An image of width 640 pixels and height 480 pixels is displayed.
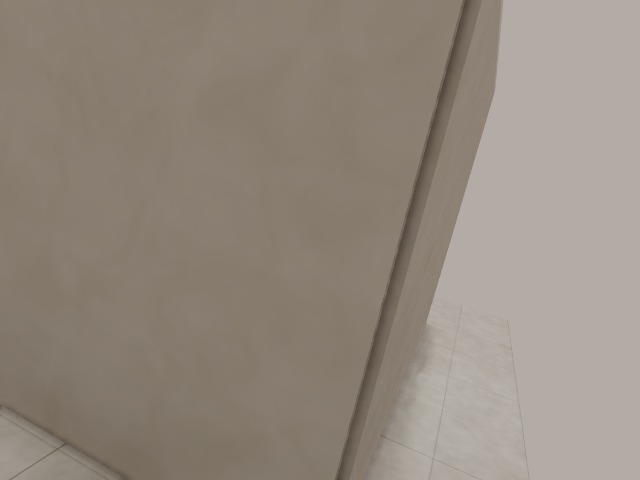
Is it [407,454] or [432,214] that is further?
[407,454]

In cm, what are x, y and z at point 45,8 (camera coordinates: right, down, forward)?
(-118.7, -100.1, 185.1)

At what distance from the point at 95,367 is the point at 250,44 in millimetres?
1650

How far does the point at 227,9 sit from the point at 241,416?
1.590 meters

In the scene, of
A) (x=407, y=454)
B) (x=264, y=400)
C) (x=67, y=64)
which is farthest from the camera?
(x=407, y=454)

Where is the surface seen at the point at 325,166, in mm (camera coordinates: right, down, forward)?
(19, -257, 1497)

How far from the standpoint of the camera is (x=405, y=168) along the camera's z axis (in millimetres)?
1398

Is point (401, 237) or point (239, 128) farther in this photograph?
point (239, 128)

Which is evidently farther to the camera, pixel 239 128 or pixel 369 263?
pixel 239 128

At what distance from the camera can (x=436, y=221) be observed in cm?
206.7

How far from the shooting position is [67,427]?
2.213 metres

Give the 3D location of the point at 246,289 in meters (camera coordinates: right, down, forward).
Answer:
(-0.290, 0.196, 1.691)

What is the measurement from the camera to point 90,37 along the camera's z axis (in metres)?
1.786

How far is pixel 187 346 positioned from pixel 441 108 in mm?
1385

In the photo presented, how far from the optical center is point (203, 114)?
5.393 feet

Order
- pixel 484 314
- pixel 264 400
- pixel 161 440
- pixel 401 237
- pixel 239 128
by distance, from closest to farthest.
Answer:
pixel 401 237, pixel 239 128, pixel 264 400, pixel 161 440, pixel 484 314

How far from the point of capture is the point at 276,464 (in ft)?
5.788

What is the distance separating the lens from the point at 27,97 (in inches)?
77.48

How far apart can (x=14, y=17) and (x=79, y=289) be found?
4.137 ft

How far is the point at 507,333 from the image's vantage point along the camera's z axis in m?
5.188

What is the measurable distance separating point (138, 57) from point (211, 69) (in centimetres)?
35.1

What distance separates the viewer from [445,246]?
151.19 inches

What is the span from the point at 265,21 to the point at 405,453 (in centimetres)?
256.1
